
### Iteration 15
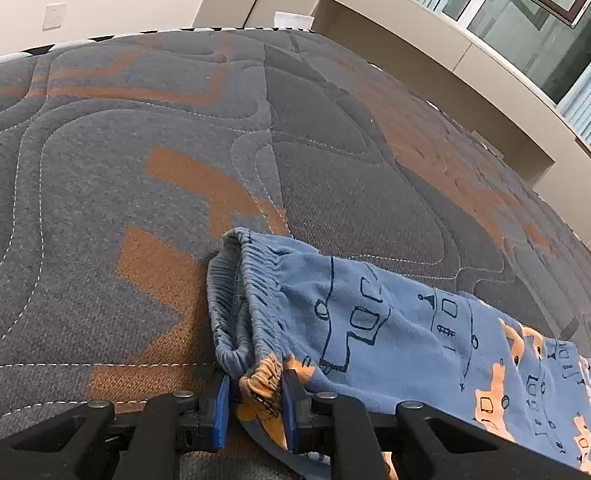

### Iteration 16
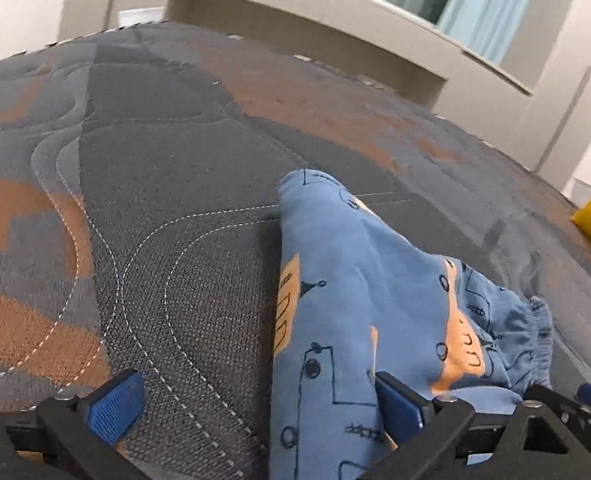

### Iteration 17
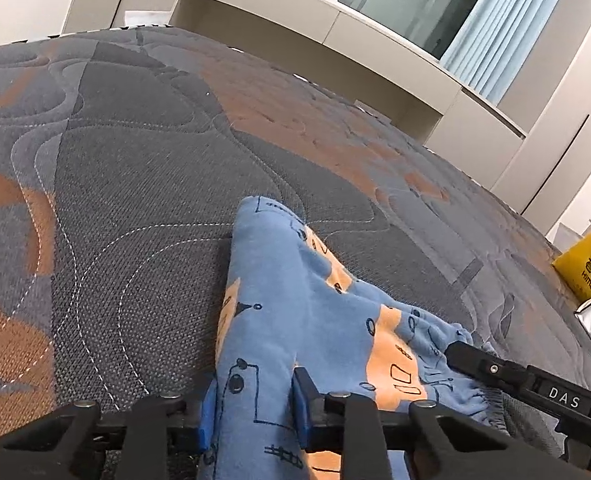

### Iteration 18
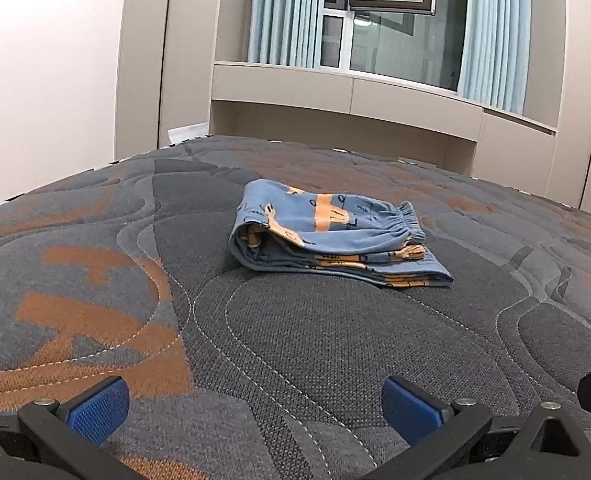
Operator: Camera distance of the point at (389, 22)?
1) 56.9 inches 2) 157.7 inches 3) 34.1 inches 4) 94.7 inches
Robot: 4
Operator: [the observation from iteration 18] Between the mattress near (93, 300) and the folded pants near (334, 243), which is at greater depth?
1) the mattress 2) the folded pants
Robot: 2
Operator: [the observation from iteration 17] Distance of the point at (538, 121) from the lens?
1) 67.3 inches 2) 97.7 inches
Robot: 1
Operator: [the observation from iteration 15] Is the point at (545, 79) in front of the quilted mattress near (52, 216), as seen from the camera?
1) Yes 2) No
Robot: 2
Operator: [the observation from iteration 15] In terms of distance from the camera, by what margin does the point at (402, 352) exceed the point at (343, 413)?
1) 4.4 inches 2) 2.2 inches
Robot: 1
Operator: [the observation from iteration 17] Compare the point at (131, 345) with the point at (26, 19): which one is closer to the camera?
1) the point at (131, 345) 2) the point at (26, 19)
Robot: 1
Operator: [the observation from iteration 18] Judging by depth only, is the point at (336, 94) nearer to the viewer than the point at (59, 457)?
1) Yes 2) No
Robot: 2
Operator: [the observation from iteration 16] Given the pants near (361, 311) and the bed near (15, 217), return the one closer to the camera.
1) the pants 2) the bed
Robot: 1
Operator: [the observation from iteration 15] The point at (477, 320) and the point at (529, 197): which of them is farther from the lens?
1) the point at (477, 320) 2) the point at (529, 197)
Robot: 2
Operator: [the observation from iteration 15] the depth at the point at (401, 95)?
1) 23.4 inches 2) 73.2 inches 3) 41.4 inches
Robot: 3
